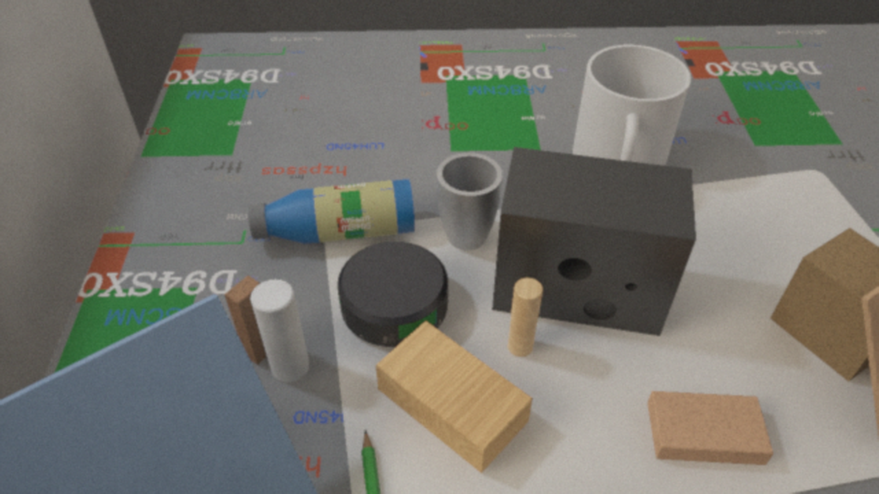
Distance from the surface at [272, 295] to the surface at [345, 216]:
135 millimetres
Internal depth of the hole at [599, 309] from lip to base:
5 millimetres
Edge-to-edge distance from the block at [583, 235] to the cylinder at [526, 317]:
21 millimetres
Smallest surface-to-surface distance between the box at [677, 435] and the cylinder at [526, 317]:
90 millimetres
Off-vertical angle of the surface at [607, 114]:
0 degrees
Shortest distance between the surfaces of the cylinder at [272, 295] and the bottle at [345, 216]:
98 millimetres
